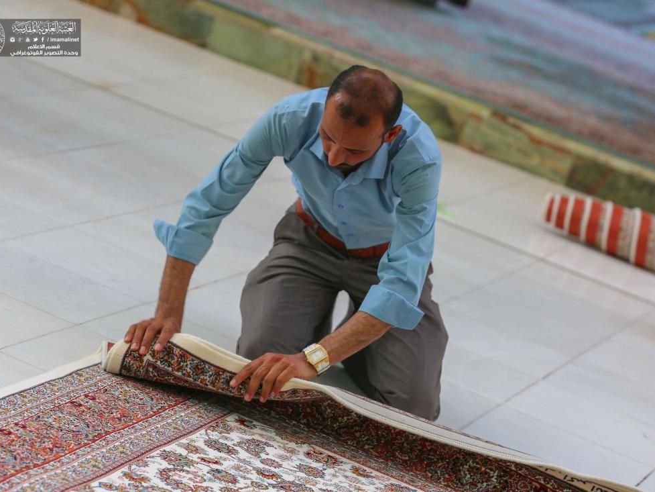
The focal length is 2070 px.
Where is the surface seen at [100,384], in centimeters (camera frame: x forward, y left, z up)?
(472, 52, -32)

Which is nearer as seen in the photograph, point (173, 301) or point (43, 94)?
point (173, 301)

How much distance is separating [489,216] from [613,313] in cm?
190

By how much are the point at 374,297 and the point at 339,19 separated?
406 inches

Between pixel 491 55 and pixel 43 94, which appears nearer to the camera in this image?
pixel 43 94

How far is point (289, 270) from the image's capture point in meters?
5.87

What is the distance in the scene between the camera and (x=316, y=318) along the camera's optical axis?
230 inches

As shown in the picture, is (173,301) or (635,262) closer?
(173,301)

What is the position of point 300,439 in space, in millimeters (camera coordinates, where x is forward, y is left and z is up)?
(4707, 61, -440)

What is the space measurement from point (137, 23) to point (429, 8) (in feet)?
8.71

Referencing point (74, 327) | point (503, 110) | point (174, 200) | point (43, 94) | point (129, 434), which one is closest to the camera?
point (129, 434)

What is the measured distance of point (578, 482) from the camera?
466 cm

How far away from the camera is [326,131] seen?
15.2ft

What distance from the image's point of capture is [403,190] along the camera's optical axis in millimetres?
5032

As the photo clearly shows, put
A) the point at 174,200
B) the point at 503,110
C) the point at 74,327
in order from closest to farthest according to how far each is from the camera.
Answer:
the point at 74,327 < the point at 174,200 < the point at 503,110

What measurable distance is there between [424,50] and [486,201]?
12.6 ft

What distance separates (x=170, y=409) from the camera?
4655 millimetres

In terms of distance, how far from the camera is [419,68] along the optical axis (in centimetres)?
1414

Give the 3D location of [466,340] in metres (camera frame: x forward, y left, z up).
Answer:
(7.19, -0.48, -0.33)

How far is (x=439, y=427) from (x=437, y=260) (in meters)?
3.91

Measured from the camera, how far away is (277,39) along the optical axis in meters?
13.9

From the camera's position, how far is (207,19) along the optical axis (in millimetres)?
14169

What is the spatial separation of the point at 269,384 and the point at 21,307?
138 cm
